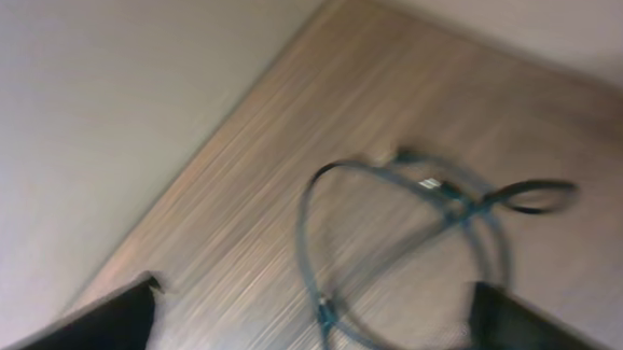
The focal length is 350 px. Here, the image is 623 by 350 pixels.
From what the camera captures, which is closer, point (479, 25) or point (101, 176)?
point (479, 25)

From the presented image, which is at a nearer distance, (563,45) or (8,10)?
(8,10)

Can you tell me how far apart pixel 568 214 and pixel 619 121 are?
92 mm

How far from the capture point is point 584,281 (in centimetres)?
26.0

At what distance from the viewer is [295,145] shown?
39.6cm

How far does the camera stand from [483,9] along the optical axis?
1.069 feet

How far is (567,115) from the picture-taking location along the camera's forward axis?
0.301 metres

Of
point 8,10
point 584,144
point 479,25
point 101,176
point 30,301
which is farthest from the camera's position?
point 30,301

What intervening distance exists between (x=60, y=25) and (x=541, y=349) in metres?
0.358

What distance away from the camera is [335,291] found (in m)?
0.328

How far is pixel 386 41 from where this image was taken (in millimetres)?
397

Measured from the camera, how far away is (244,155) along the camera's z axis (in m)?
0.419

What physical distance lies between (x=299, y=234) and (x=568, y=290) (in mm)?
232

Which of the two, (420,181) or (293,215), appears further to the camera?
(293,215)

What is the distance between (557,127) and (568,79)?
0.050 m

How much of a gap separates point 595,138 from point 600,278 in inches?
4.53

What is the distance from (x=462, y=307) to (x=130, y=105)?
0.363 metres

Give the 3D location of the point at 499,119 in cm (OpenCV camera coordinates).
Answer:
(17.7, -5.3, 32.2)

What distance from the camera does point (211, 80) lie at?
402 millimetres

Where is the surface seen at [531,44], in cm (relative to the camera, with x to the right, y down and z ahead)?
(20.6, -12.2, 31.8)

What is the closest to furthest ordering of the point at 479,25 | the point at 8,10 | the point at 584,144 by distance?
the point at 8,10 < the point at 584,144 < the point at 479,25

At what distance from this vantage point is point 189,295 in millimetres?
385

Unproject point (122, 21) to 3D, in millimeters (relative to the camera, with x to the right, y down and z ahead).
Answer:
(-166, -135, 306)
